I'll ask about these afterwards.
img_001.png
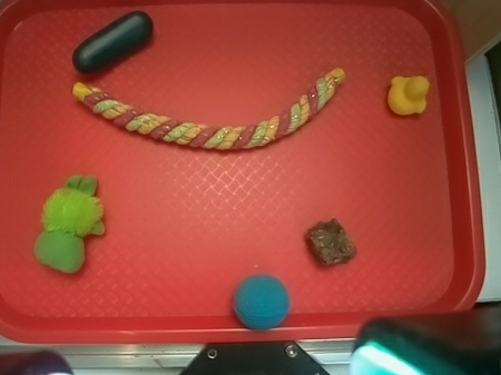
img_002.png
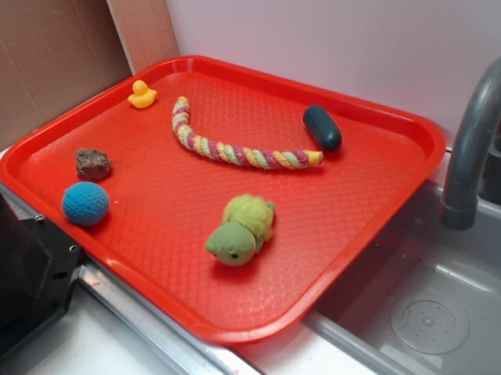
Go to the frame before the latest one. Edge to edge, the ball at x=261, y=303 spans 1.6 in.
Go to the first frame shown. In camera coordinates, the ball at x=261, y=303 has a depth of 10.6 in.
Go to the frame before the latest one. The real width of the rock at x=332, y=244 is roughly 1.3 in.
